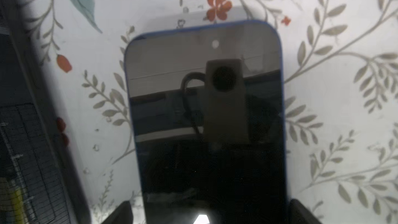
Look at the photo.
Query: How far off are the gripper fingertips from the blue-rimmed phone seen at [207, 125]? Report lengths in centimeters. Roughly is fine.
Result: 4 cm
